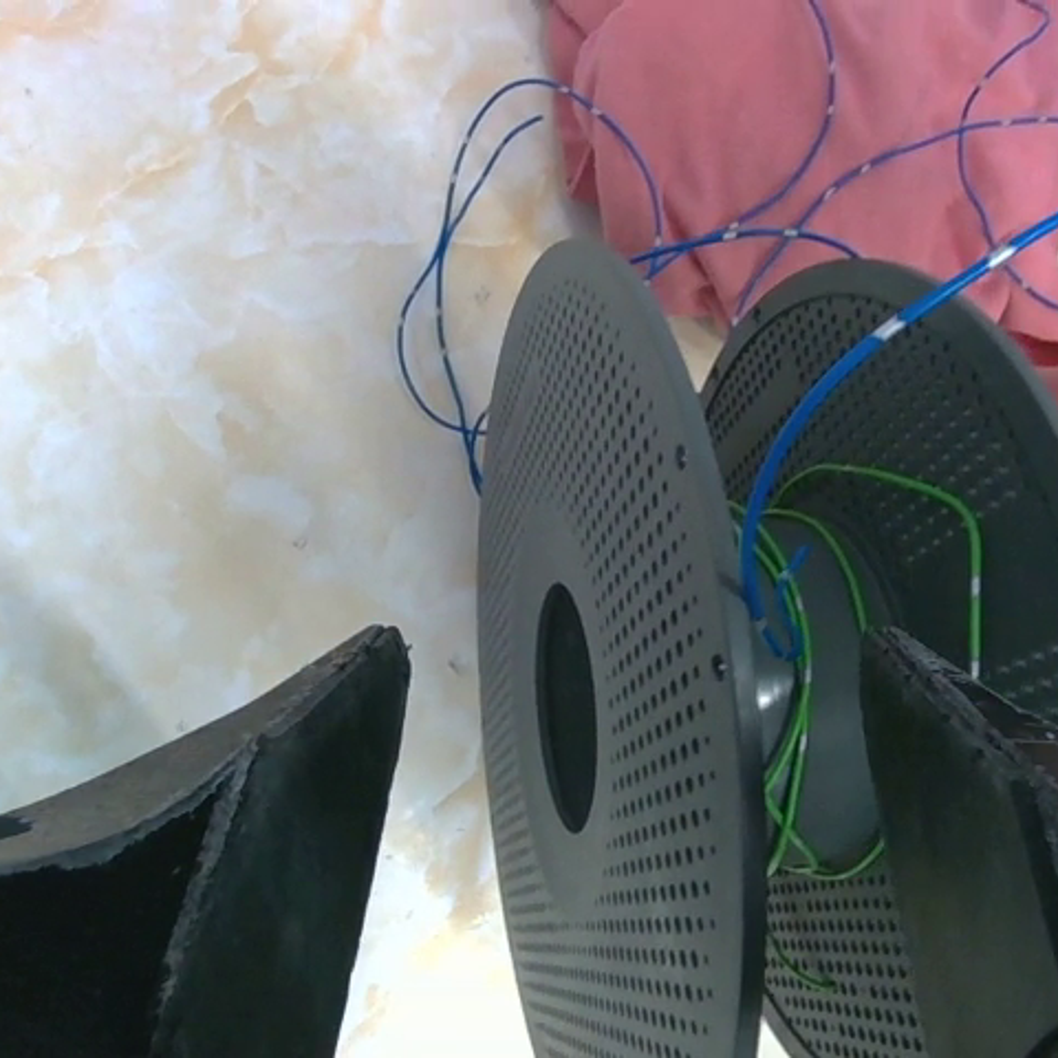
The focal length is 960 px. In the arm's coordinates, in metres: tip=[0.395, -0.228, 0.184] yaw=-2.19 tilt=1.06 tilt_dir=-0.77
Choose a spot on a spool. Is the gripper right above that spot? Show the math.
Spool: pixel (638, 688)
Spot straight below the gripper: (630, 652)
Gap right in the picture ≈ 0.002 m
Gap up in the picture ≈ -0.006 m
Picture right, in the arm's axes = (cos(yaw), sin(yaw)) = (cos(-2.19), sin(-2.19)) = (-0.580, -0.814)
Picture up, in the arm's axes = (-sin(yaw), cos(yaw)) = (0.814, -0.580)
Move = gap right × picture right + gap up × picture up = 0.002 × (-0.580, -0.814) + (-0.006) × (0.814, -0.580) = (-0.006, 0.002) m
Target = tip + move = (0.395, -0.228) + (-0.006, 0.002) = (0.389, -0.226) m
Length of the move = √((-0.006)² + 0.002²) = 0.006 m
Lined up (within 0.02 m)? 0.006 < 0.02, so yes
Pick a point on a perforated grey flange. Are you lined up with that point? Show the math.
Perforated grey flange: pixel (624, 772)
Spot straight below the gripper: (630, 652)
Gap right in the picture ≈ 0.003 m
Gap up in the picture ≈ -0.020 m
Picture right, in the arm's axes = (cos(yaw), sin(yaw)) = (cos(-2.19), sin(-2.19)) = (-0.580, -0.814)
Picture up, in the arm's axes = (-sin(yaw), cos(yaw)) = (0.814, -0.580)
Move = gap right × picture right + gap up × picture up = 0.003 × (-0.580, -0.814) + (-0.020) × (0.814, -0.580) = (-0.018, 0.009) m
Target = tip + move = (0.395, -0.228) + (-0.018, 0.009) = (0.377, -0.219) m
Length of the move = √((-0.018)² + 0.009²) = 0.02012 m
Lined up (within 0.02 m)? 0.02012 ≥ 0.02, so no
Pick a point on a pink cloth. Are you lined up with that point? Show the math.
Pink cloth: pixel (695, 67)
Spot straight below the gripper: (630, 652)
Gap right in the picture ≈ 0.049 m
Gap up in the picture ≈ 0.183 m
Picture right, in the arm's axes = (cos(yaw), sin(yaw)) = (cos(-2.19), sin(-2.19)) = (-0.580, -0.814)
Picture up, in the arm's axes = (-sin(yaw), cos(yaw)) = (0.814, -0.580)
Move = gap right × picture right + gap up × picture up = 0.049 × (-0.580, -0.814) + 0.183 × (0.814, -0.580) = (0.121, -0.146) m
Target = tip + move = (0.395, -0.228) + (0.121, -0.146) = (0.516, -0.374) m
Length of the move = √(0.121² + (-0.146)²) = 0.190 m
Lined up (within 0.02 m)? 0.190 ≥ 0.02, so no
